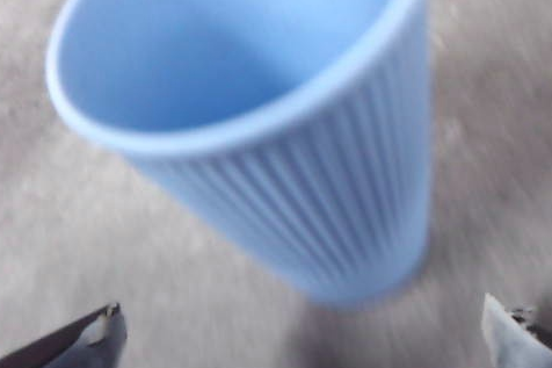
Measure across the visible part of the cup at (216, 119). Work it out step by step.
Actual size ≈ 7.1 cm
Endpoints: (64, 119), (430, 121)
Size in the image = √((430 - 64)² + (121 - 119)²) = 366 px
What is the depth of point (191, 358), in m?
0.187
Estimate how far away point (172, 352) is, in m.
0.190
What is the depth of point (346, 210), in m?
0.107
